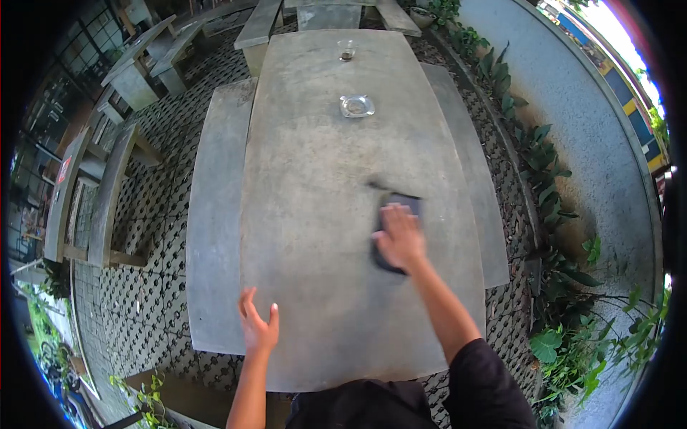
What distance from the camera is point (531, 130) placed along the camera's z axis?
1233mm

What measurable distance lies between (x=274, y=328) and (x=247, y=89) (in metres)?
1.228

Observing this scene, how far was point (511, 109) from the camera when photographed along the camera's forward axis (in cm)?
139.3

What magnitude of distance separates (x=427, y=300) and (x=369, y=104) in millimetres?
617

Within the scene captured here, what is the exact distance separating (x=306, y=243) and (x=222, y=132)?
83.5 centimetres

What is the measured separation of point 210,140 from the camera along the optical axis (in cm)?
91.6

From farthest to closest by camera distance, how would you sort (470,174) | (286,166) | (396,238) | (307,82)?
(470,174) → (307,82) → (286,166) → (396,238)

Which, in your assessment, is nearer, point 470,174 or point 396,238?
point 396,238

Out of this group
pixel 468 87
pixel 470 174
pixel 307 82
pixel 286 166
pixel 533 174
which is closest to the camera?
pixel 286 166

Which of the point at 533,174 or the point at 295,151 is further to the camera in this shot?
the point at 533,174

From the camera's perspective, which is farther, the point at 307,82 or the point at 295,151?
the point at 307,82

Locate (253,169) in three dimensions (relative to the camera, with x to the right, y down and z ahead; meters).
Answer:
(-0.264, -0.158, 0.596)

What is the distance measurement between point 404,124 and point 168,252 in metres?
1.640

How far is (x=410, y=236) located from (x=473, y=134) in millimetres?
869

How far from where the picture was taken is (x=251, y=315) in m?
0.411

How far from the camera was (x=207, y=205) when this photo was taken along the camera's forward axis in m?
0.835

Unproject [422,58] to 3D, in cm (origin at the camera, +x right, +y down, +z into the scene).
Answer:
(82.7, -172.8, 170.7)

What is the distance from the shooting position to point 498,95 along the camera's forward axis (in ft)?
5.035

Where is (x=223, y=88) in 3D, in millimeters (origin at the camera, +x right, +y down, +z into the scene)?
(-730, -824, 1008)

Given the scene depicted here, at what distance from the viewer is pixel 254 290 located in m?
0.443

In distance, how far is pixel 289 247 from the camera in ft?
1.803

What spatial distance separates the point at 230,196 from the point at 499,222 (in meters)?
1.248

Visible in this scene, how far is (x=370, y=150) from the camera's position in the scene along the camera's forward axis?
24.69 inches
